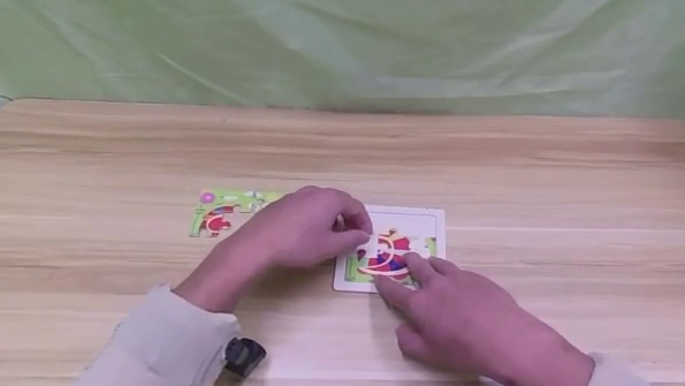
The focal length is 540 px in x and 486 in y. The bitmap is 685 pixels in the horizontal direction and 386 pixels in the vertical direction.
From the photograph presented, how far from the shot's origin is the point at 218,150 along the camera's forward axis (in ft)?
2.088

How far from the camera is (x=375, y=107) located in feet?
2.194

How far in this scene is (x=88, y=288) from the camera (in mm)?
536

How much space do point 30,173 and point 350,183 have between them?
1.160 ft

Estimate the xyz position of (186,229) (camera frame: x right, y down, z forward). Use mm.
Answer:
(-160, 41, 572)

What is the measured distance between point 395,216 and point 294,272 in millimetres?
122

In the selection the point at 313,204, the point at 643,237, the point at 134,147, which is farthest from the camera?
the point at 134,147

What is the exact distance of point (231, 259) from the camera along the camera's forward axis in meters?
0.427

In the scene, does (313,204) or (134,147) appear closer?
(313,204)

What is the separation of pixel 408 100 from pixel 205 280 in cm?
35.4

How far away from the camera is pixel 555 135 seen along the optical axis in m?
0.652

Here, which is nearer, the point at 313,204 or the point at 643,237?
the point at 313,204

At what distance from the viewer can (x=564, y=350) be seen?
0.378m

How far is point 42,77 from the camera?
2.182 ft

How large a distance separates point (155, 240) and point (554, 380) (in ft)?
1.320

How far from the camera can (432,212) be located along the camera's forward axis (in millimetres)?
579

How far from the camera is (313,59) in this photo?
0.587 meters

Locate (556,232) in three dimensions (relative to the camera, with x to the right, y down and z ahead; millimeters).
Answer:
(230, 47, 558)

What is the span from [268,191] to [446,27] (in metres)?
0.273

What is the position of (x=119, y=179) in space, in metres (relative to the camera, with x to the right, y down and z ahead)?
(-0.245, -0.017, 0.615)

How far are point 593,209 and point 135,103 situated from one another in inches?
22.17

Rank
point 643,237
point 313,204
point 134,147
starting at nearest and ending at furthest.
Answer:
point 313,204, point 643,237, point 134,147

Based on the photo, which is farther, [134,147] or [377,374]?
[134,147]
